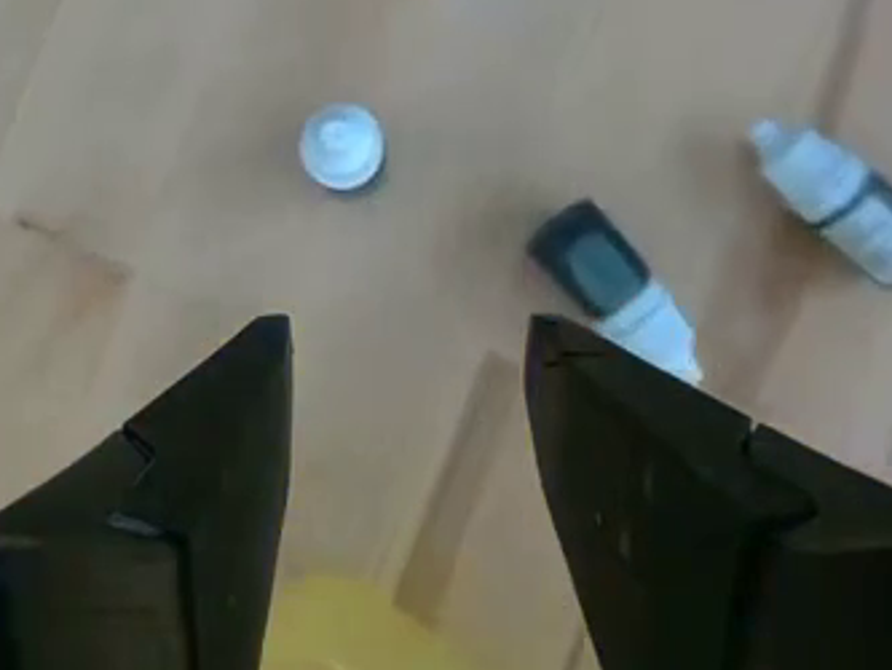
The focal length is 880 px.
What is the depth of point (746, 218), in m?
0.211
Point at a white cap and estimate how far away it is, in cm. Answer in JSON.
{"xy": [338, 135], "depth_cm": 17.3}
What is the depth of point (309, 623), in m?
0.209
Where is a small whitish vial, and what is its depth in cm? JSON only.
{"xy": [582, 250], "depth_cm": 19.5}
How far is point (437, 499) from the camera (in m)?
0.210
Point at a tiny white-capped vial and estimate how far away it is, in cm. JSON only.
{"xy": [834, 188], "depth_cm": 19.5}
